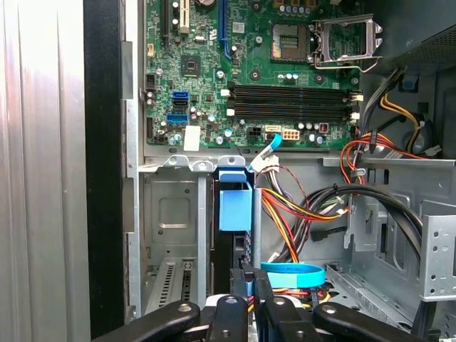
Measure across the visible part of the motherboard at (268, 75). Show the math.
Real size ≈ 24.4 cm
Edge pixels: (145, 75), (359, 75)
Apparent size = 359 − 145 = 214 px
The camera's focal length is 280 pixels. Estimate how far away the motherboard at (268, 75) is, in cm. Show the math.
Distance from the camera = focal length × real size ÷ apparent size = 280 × 24.4 ÷ 214 = 31.9 cm
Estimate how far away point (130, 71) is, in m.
0.159
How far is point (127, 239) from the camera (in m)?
0.164
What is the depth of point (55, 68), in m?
0.311
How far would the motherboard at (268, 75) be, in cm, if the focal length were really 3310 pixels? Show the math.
Distance from the camera = focal length × real size ÷ apparent size = 3310 × 24.4 ÷ 214 = 377.4 cm
